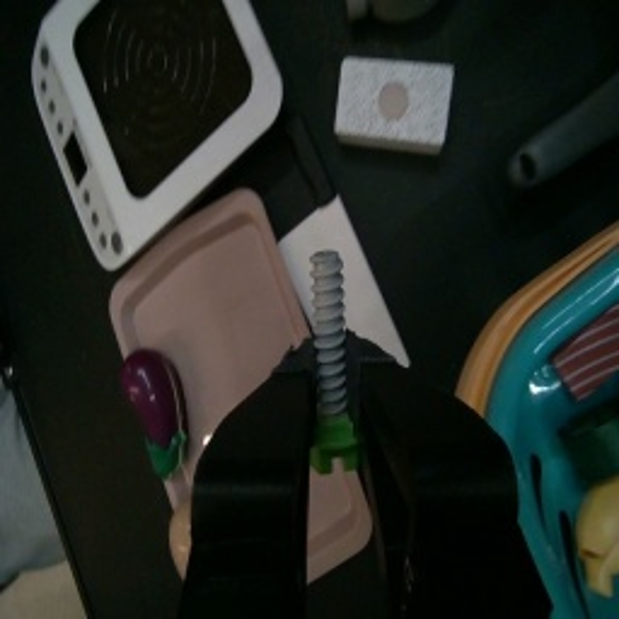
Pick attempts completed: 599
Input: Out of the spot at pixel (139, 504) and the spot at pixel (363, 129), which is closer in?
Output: The spot at pixel (363, 129) is closer to the camera.
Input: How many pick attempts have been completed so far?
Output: 599 pick attempts
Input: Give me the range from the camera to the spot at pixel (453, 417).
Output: Roughly 83 millimeters.
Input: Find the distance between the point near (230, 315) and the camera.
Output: About 296 millimeters.
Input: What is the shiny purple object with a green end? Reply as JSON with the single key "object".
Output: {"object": "toy eggplant"}
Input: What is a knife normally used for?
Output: Cutting food
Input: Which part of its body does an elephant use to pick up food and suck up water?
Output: An elephant uses its trunk.
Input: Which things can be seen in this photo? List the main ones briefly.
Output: Toy eggplant, pink tray, toy knife, screw, white block, teal basket, toy stove
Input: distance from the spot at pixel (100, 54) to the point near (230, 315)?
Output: Looks like 177 millimeters.
